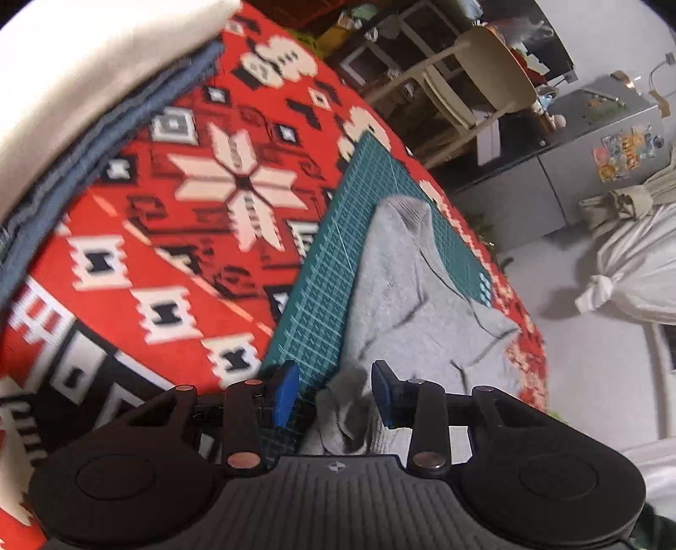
1. What's the depth of point (429,400) in this frame?
9.1 centimeters.
2. Depth estimate for point (467,387), please.
29.9 centimeters.
3. Work out how far point (223,368) is from the camera's viewpoint.
15.0 centimeters.
4. Where along the depth axis is point (415,243), counting from the camera?
28.6 centimeters.
5. Which is the closer of the two, point (381,284) or point (153,242)?
Point (153,242).
6. From where this photo was taken, how far away is point (222,204)?
17.4 centimeters.
